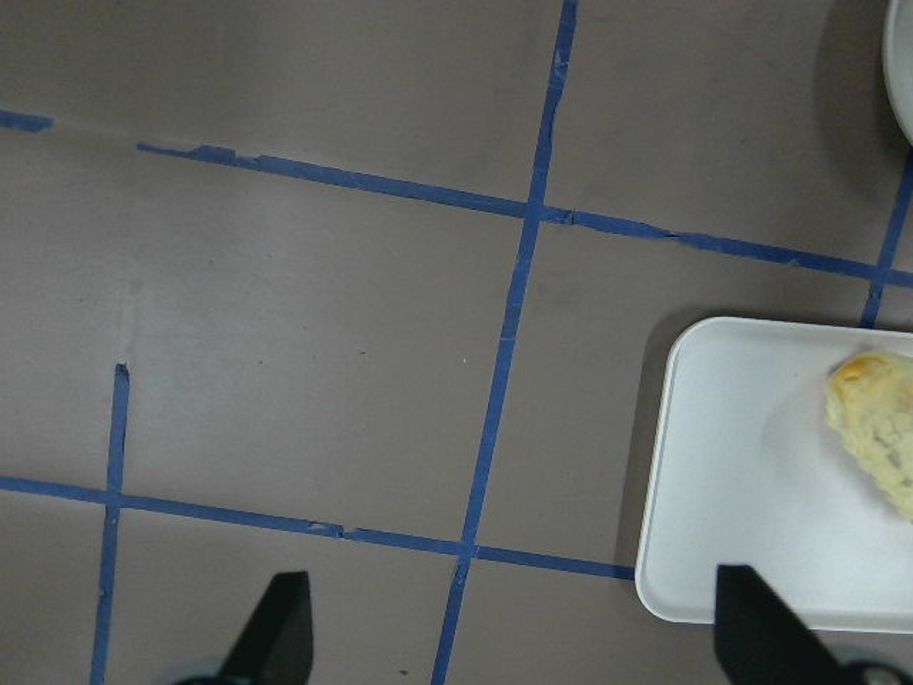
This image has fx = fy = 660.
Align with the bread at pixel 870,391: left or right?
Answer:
Right for the bread at pixel 870,391.
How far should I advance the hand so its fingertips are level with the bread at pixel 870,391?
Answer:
25.8 centimeters from the fingertips.
